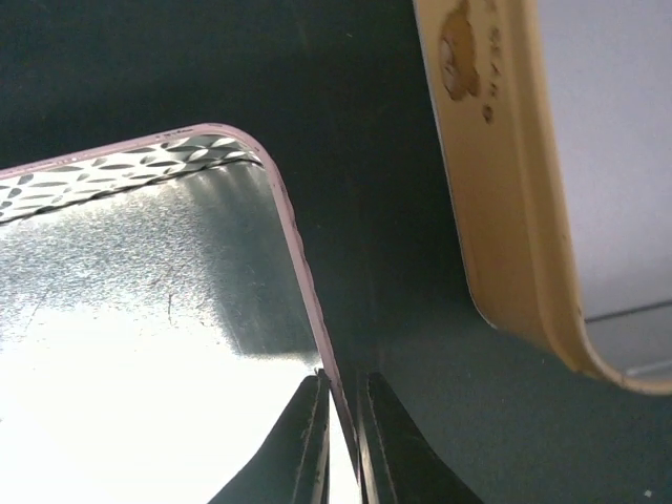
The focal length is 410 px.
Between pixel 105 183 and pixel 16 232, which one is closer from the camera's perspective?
pixel 105 183

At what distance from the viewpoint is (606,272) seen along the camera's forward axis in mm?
141

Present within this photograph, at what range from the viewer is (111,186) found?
112mm

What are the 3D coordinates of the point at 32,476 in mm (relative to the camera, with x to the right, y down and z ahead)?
(-97, 72, 132)

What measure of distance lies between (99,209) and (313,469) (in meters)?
0.105

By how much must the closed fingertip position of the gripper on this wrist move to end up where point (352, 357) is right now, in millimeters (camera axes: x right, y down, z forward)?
(4, 2, 43)

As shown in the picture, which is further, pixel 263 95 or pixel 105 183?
pixel 263 95

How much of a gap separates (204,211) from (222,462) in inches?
3.27

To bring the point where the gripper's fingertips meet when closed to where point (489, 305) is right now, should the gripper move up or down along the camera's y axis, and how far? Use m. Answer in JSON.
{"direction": "up", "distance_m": 0.018}

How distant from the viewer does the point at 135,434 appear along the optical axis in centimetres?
13.3

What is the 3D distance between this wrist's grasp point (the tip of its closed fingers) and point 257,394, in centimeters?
5.0

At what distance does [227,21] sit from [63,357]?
0.120 meters

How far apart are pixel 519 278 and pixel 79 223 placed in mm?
129

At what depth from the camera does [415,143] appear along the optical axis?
5.37 inches

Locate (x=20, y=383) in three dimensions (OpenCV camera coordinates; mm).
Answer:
(-100, 42, 130)

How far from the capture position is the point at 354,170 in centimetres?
13.5

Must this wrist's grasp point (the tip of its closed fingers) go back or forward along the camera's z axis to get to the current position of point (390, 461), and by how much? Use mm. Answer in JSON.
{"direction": "back", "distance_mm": 39}

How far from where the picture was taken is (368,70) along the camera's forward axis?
13.4 cm

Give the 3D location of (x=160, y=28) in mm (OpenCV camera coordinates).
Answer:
(-54, -71, 129)

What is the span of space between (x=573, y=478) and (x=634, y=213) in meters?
0.097

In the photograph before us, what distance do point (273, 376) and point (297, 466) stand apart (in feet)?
0.265

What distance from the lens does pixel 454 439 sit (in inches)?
5.62

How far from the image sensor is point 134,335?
0.132 meters

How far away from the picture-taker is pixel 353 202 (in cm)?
13.6
